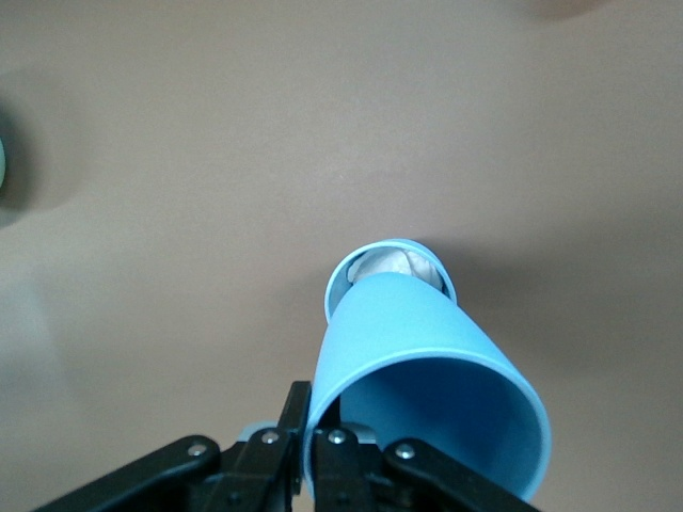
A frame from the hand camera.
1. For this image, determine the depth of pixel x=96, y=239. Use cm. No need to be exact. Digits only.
42
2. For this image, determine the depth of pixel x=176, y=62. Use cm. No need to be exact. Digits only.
37
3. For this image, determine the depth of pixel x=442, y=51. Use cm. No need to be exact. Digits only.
32
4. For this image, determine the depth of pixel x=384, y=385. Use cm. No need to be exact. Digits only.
22
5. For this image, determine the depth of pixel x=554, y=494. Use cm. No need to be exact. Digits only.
35
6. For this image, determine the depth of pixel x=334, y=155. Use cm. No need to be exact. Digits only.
35
